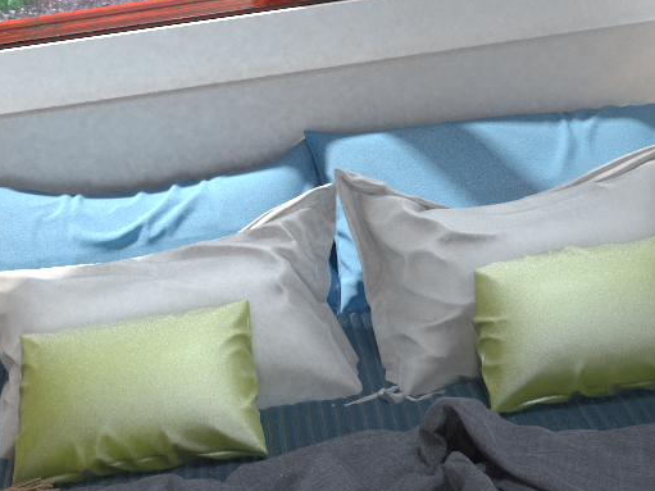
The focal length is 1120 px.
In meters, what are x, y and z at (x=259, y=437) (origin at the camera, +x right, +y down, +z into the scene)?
(-0.13, 0.34, 2.15)

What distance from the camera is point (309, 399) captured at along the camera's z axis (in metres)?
2.32

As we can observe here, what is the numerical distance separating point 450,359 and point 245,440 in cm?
44

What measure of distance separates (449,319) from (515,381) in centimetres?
18

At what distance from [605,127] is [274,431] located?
1095mm

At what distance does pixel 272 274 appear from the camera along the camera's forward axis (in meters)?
2.36

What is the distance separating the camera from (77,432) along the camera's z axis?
6.94 ft

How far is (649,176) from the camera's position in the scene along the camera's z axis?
2.48 meters

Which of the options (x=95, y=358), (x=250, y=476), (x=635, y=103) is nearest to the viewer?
(x=250, y=476)

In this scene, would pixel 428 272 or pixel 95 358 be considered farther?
pixel 428 272

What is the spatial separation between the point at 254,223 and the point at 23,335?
1.78ft

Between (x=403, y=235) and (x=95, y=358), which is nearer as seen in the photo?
(x=95, y=358)

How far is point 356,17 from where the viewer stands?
8.90 ft

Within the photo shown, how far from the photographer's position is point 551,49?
2.77 meters

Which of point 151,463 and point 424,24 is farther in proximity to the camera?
point 424,24

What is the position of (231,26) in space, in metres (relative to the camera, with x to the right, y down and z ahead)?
(-0.23, -0.53, 2.68)

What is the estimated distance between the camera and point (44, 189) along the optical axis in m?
2.78

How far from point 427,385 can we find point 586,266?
1.26ft

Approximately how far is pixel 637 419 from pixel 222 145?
45.1 inches

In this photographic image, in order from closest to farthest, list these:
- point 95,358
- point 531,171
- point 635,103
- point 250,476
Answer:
point 250,476 < point 95,358 < point 531,171 < point 635,103

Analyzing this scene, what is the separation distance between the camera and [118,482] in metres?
2.15

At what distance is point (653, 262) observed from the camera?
226 cm

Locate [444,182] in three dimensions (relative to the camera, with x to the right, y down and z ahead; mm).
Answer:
(268, -147, 2636)
